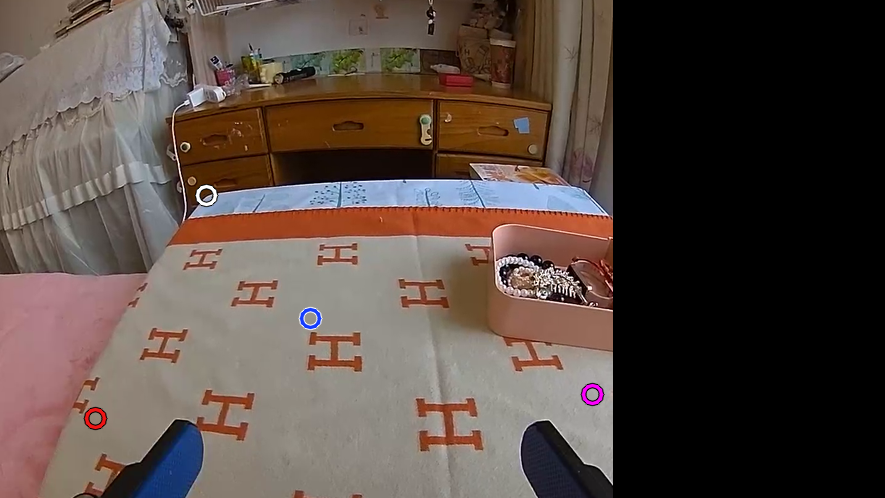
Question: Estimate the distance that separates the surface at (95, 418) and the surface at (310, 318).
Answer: About 23.2 cm apart.

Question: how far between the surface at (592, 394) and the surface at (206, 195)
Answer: 125.7 cm or so.

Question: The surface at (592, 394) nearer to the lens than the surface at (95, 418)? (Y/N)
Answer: Y

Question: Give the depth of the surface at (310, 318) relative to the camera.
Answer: Close to 35.8 cm.

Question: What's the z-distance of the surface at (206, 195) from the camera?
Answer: The camera is 129.9 cm from the surface at (206, 195).

